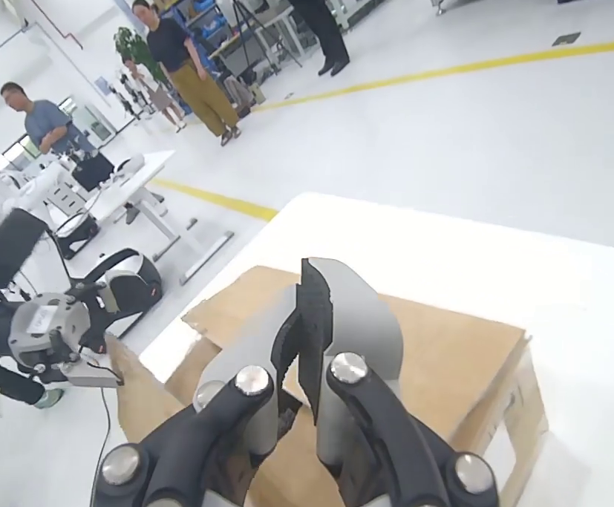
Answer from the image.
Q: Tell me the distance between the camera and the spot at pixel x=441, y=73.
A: 242 cm
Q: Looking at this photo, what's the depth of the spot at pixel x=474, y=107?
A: 194 cm
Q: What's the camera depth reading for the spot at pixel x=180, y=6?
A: 427 cm
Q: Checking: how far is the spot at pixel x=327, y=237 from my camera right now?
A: 70 cm
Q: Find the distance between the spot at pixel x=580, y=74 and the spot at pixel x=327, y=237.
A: 174 cm
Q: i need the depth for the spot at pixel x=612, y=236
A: 105 cm
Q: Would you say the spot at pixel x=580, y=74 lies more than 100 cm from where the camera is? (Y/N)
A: Y
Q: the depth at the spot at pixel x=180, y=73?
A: 347 cm
